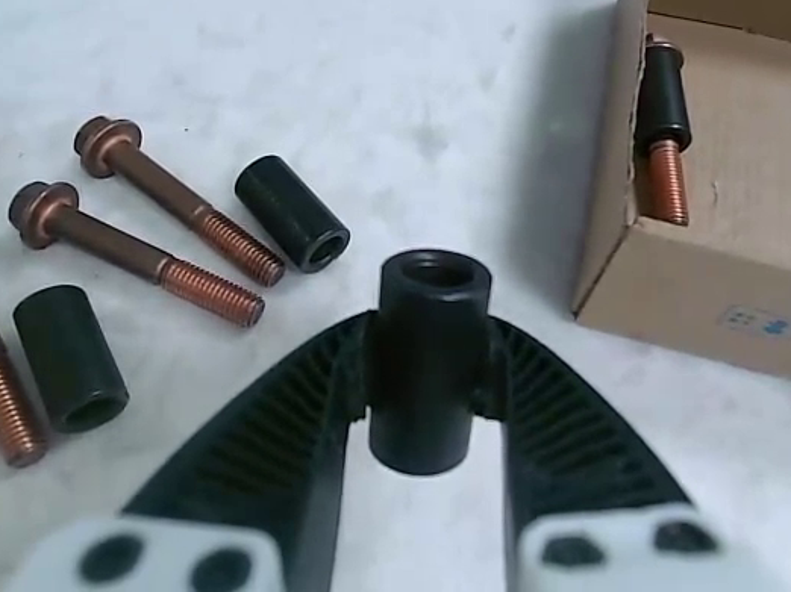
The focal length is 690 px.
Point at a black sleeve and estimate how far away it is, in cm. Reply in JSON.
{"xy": [434, 347], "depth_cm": 11.3}
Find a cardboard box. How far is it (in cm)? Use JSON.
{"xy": [743, 297], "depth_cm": 14.7}
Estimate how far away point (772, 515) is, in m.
0.154
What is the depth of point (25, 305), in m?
0.164
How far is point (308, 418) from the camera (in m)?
0.100
